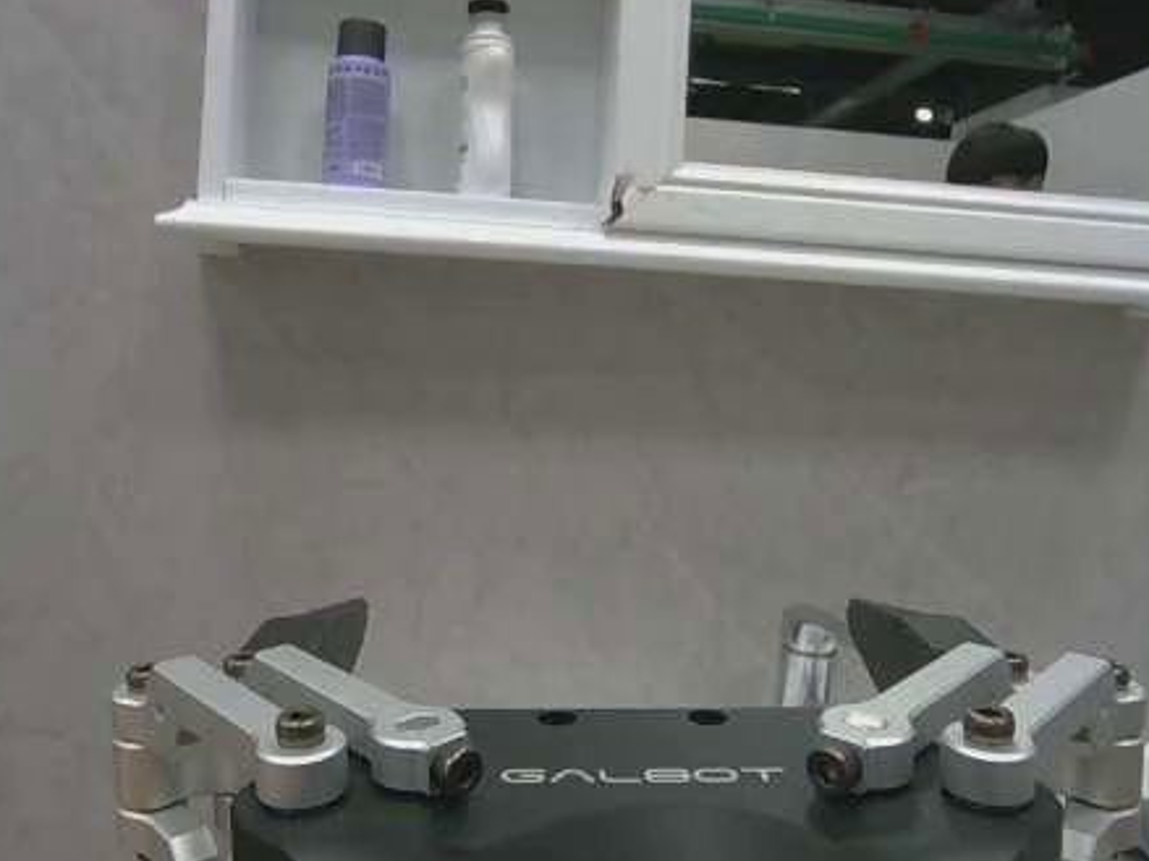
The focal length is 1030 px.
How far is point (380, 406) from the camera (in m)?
0.80
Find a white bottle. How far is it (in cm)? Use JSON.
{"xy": [485, 53], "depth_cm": 72.9}
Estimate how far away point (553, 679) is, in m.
0.82
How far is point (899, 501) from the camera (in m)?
0.85
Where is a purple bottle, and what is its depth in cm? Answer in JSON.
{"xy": [357, 87], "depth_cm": 70.9}
